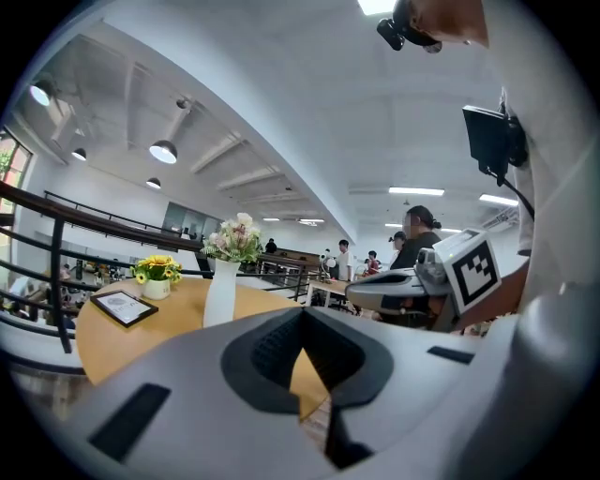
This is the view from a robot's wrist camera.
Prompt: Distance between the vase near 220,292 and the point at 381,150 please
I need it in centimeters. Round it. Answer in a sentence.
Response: The 3D distance between the vase near 220,292 and the point at 381,150 comes to 347 cm.

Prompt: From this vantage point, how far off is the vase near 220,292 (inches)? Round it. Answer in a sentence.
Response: The distance from the camera to the vase near 220,292 is 13 in.

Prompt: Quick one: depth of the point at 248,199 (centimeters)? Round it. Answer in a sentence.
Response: The point at 248,199 sits 586 cm from the camera.

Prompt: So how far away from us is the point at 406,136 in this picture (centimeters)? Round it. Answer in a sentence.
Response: Relative to the camera, the point at 406,136 sits at a depth of 189 cm.

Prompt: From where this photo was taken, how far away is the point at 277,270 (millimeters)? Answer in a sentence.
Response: The distance from the camera to the point at 277,270 is 4481 mm.

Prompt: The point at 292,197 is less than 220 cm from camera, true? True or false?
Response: False

